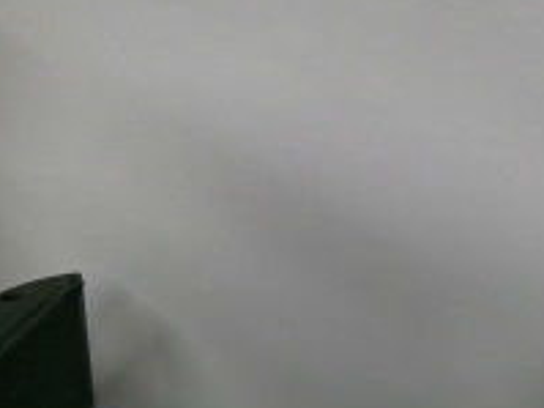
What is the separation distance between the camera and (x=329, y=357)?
117mm

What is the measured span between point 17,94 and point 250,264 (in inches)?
2.67

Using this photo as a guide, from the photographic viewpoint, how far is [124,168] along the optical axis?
134 millimetres

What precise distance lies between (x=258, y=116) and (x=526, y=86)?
6.1 centimetres

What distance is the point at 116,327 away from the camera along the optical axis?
11.4cm

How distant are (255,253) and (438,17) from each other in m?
0.071

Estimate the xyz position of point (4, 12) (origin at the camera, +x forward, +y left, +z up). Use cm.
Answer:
(15.2, 6.5, 4.6)

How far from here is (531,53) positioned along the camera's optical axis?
13.6 centimetres

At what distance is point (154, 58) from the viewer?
144mm

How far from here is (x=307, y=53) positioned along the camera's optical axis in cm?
14.1

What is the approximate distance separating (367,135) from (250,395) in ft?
0.199

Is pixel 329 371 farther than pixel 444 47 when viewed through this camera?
No

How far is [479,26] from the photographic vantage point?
14.0 cm

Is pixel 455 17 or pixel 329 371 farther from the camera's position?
pixel 455 17

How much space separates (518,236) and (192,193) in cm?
6.9

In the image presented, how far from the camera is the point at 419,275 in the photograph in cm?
12.0

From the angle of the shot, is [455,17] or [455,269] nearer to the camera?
[455,269]

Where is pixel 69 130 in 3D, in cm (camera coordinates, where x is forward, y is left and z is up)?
(13.8, 4.5, 1.6)

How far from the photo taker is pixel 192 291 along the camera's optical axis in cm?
12.4

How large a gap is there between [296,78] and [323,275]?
0.047 m

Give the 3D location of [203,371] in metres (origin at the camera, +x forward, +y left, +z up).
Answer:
(0.118, 0.014, -0.034)
